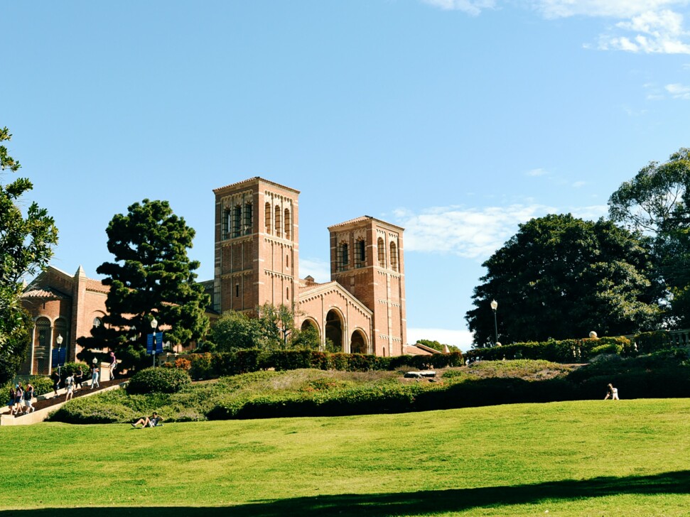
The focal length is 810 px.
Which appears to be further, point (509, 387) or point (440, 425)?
point (509, 387)

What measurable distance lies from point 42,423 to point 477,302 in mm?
35553

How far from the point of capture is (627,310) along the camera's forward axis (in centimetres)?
5017

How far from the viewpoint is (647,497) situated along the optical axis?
1233cm

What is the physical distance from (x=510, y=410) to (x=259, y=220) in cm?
4385

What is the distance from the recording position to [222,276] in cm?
6684

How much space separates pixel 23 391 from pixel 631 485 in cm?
3174

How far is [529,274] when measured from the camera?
177 ft

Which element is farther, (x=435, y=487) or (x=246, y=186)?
(x=246, y=186)

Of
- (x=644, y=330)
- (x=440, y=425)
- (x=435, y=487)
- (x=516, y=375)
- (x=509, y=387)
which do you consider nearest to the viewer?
(x=435, y=487)

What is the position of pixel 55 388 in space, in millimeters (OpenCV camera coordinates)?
(-15190, 6852, 42061)

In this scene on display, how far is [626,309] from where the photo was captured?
50.3m

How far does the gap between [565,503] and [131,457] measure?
42.7ft

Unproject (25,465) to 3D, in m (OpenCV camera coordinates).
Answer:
(-8.54, 5.53, 21.34)

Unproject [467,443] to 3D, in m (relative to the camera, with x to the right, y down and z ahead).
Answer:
(2.88, 4.34, 19.26)

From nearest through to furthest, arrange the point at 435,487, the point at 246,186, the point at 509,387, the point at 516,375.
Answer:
the point at 435,487 < the point at 509,387 < the point at 516,375 < the point at 246,186

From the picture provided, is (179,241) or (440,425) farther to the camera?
(179,241)

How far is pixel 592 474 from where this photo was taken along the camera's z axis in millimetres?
14906

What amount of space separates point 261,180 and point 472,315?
20425 mm

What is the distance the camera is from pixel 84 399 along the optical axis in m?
35.3

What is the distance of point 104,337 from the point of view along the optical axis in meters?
46.9

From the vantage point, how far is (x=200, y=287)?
1947 inches

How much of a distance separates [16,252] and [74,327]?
1651 inches
